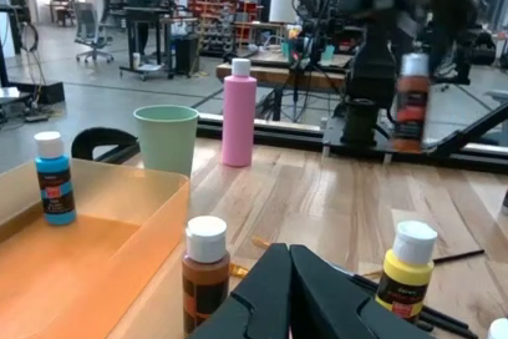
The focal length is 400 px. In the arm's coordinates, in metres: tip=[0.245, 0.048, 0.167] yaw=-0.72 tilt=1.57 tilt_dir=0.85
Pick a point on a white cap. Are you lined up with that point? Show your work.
White cap: at (204, 232)
Going straight down, the gripper lands: below the image
Offset right in the image ≈ -0.038 m
Offset up in the image ≈ 0.141 m
Image right, in the arm's axes = (cos(yaw), sin(yaw)) = (cos(-0.72), sin(-0.72)) = (0.752, -0.659)
Image up, in the arm's axes = (-sin(yaw), cos(yaw)) = (0.659, 0.752)
Move = offset right * image right + offset up * image up = -0.038 * (0.752, -0.659) + 0.141 * (0.659, 0.752) = (0.064, 0.131) m
Goal = tip + move = (0.245, 0.048) + (0.064, 0.131) = (0.309, 0.179) m
Length of the move = sqrt(0.064^2 + 0.131^2) = 0.146 m
Lined up (within 0.02 m)? 0.146 >= 0.02, so no
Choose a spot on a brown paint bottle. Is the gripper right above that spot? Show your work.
Brown paint bottle: at (207, 258)
Going straight down, the gripper lands: below the image
Offset right in the image ≈ -0.036 m
Offset up in the image ≈ 0.139 m
Image right, in the arm's axes = (cos(yaw), sin(yaw)) = (cos(-0.72), sin(-0.72)) = (0.752, -0.659)
Image up, in the arm's axes = (-sin(yaw), cos(yaw)) = (0.659, 0.752)
Move = offset right * image right + offset up * image up = -0.036 * (0.752, -0.659) + 0.139 * (0.659, 0.752) = (0.065, 0.128) m
Goal = tip + move = (0.245, 0.048) + (0.065, 0.128) = (0.310, 0.176) m
Length of the move = sqrt(0.065^2 + 0.128^2) = 0.144 m
Lined up (within 0.02 m)? 0.144 >= 0.02, so no
